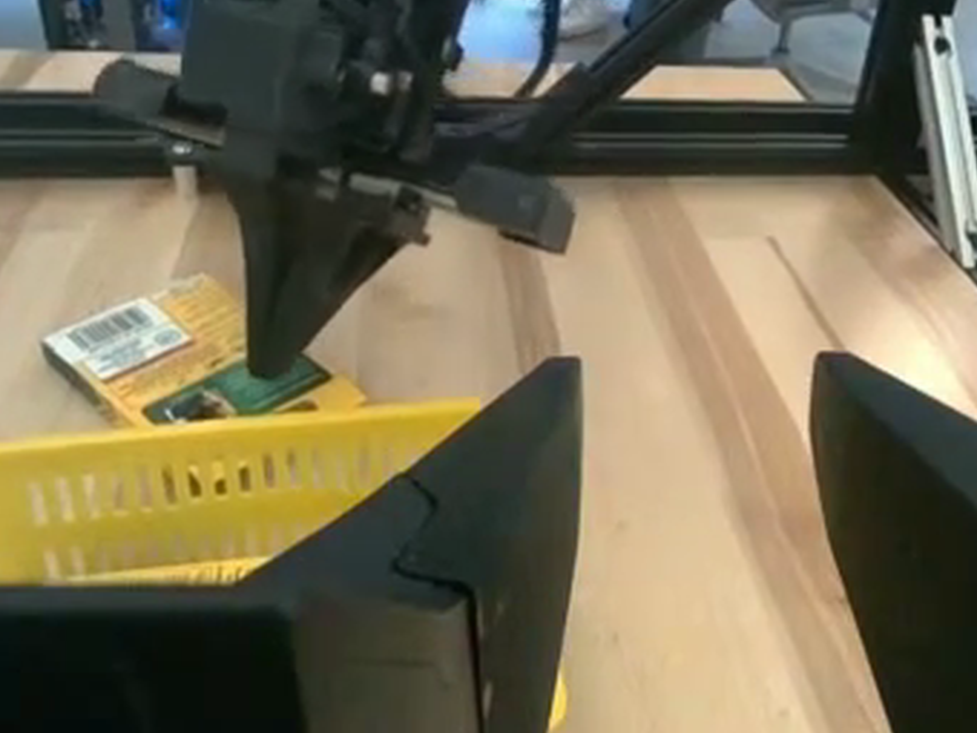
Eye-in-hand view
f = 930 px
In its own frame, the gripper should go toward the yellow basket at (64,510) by 17.3 cm left and 11.1 cm down.
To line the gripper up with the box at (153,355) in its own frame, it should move 19.9 cm left and 11.7 cm down.
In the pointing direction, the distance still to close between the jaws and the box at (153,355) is 23.4 cm.
